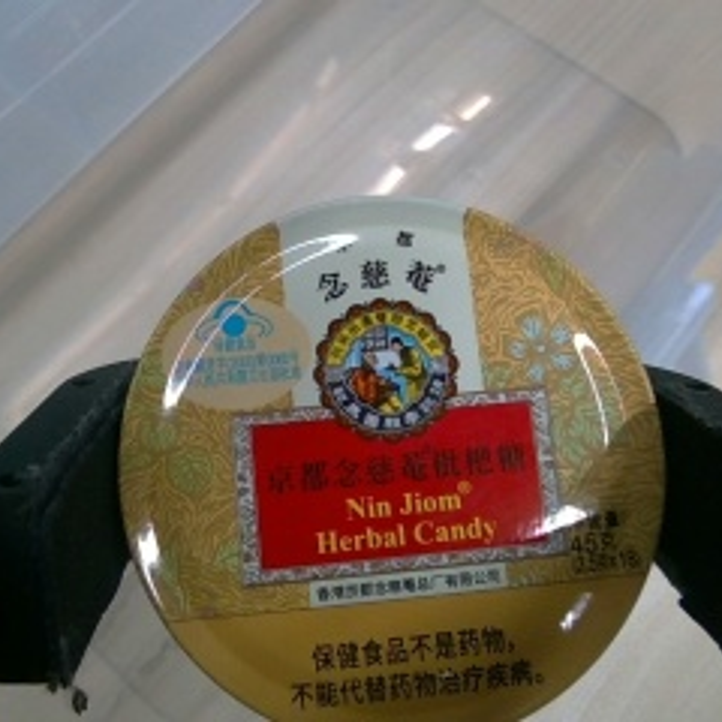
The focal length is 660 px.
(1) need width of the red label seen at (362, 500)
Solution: 14 mm.
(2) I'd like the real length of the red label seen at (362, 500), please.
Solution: 34 mm.
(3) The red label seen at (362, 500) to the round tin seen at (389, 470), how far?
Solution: 5 mm.
